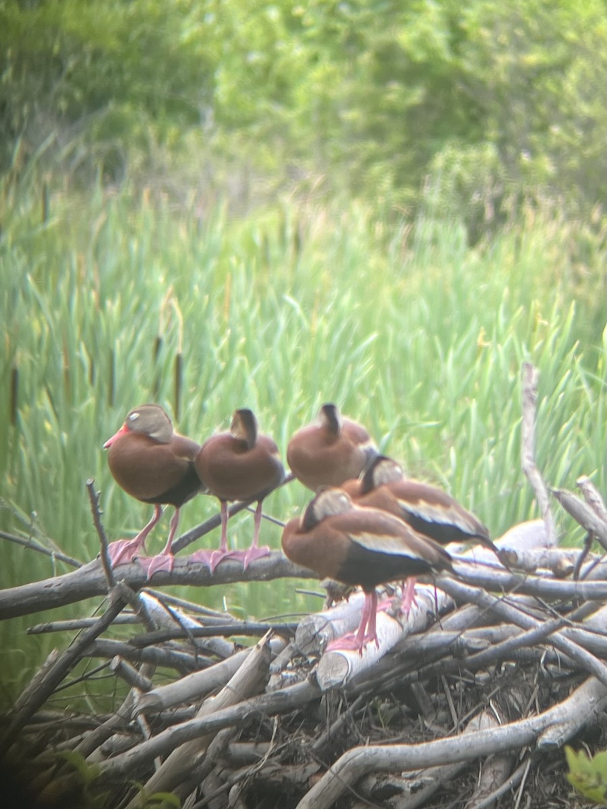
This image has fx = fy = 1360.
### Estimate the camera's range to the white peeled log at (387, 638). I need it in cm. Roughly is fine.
around 245 centimetres

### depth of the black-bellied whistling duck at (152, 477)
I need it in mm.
around 2337 millimetres

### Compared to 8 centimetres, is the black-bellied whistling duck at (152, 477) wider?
yes

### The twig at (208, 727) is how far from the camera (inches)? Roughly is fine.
around 91 inches

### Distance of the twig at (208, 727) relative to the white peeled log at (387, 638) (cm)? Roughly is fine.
around 37 centimetres

